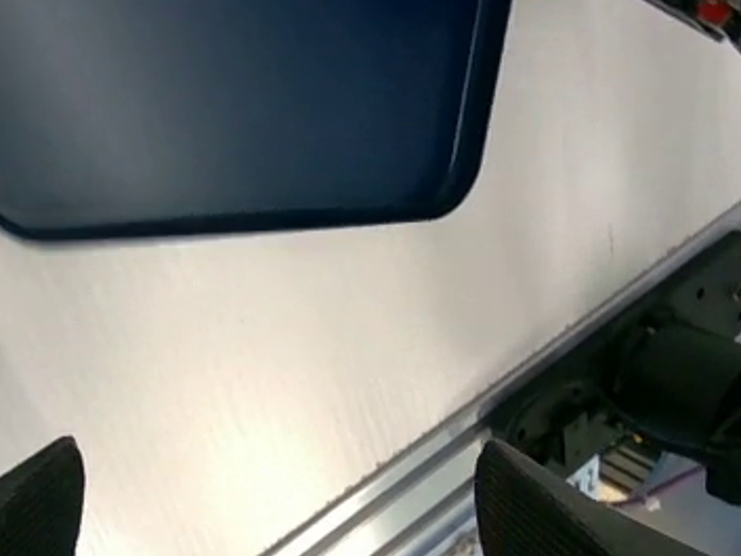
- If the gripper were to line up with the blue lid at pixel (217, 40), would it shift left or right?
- Confirmed: left.
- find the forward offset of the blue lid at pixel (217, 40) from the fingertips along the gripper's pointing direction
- Roughly 14.8 centimetres ahead of the tips.
